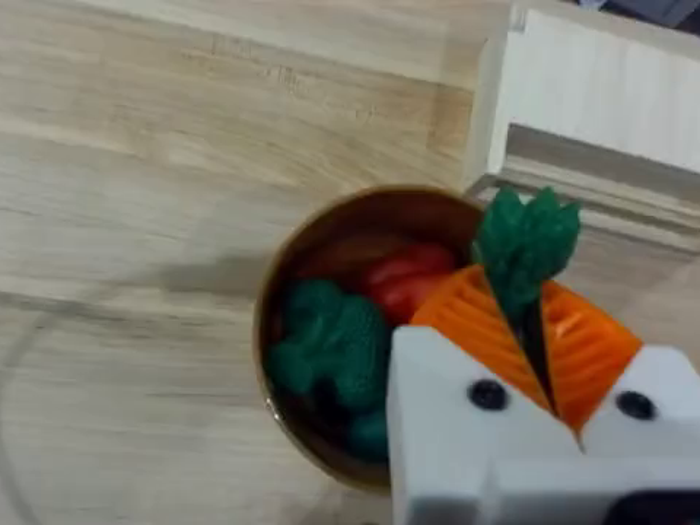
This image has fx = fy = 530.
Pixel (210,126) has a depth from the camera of 33.6 centimetres.
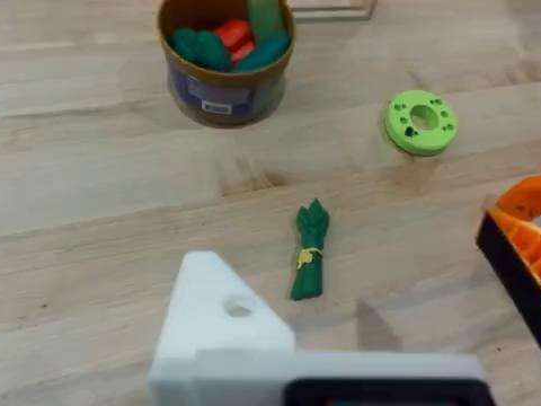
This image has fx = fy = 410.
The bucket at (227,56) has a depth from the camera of 42.1 centimetres.
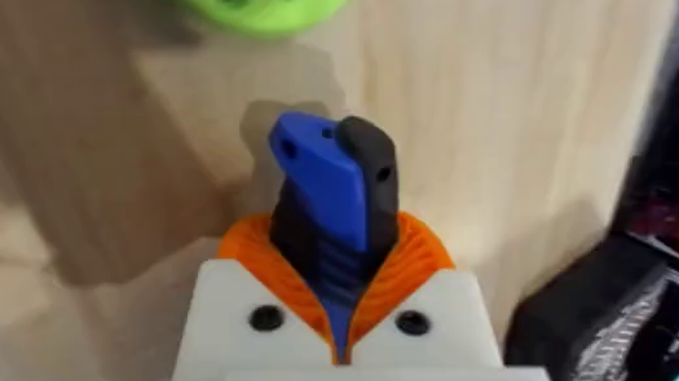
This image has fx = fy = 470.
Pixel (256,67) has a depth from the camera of 17.3 centimetres.
